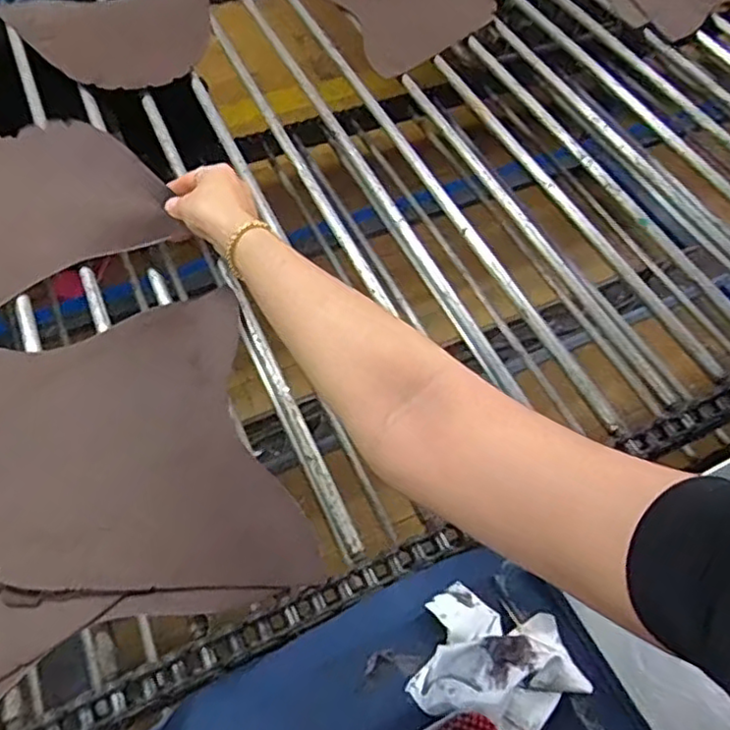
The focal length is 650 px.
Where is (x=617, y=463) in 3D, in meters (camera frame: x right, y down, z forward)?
(0.115, 0.045, 0.298)

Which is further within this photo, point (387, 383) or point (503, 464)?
point (387, 383)

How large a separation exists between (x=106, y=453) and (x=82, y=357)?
91 millimetres

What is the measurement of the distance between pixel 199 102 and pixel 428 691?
63.5 cm

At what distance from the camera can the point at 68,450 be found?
18.82 inches

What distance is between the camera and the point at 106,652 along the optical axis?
16.48 inches

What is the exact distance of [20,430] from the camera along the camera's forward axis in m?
0.48

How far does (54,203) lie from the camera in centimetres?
60.1

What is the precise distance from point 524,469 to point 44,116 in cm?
64.6

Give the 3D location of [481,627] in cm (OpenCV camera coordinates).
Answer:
(7.2, 16.1, 40.7)

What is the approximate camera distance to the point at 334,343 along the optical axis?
395 mm

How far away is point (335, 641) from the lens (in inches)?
16.07

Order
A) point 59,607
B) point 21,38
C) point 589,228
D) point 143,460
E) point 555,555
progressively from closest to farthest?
point 555,555 → point 59,607 → point 143,460 → point 589,228 → point 21,38

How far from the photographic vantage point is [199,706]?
0.39 meters

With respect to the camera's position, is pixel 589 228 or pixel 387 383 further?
pixel 589 228

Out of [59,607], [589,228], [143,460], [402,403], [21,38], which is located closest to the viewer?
[402,403]

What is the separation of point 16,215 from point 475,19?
604mm

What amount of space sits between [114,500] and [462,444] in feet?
0.87

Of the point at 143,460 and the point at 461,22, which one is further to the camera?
the point at 461,22

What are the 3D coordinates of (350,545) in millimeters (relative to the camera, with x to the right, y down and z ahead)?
(-10, 126, 461)

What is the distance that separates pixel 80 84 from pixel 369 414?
0.56m

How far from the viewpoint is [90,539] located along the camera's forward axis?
0.45 metres

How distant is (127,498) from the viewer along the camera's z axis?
0.46m
